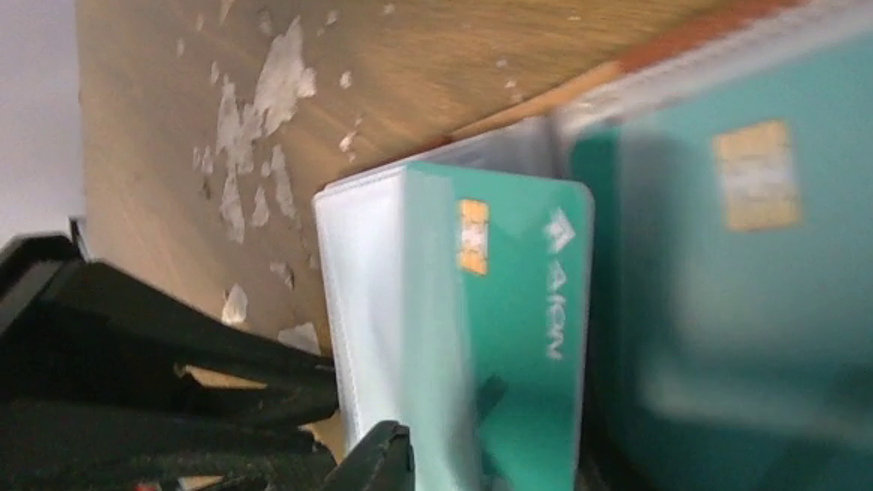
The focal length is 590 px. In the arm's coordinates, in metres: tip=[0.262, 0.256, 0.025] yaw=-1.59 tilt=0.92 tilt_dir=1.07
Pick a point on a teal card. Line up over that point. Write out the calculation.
Teal card: pixel (495, 263)
Spot straight below the gripper: (485, 452)
Error right in the image ≈ 0.004 m
Error up in the image ≈ 0.031 m
Image right, in the arm's axes = (cos(yaw), sin(yaw)) = (cos(-1.59), sin(-1.59)) = (-0.019, -1.000)
Image up, in the arm's axes = (-sin(yaw), cos(yaw)) = (1.000, -0.019)
Move = error right × image right + error up × image up = 0.004 × (-0.019, -1.000) + 0.031 × (1.000, -0.019) = (0.031, -0.005) m
Target = tip + move = (0.262, 0.256) + (0.031, -0.005) = (0.293, 0.251) m
Distance to move = √(0.031² + (-0.005)²) = 0.031 m
Lined up to begin with (within 0.02 m)? 0.031 ≥ 0.02, so no
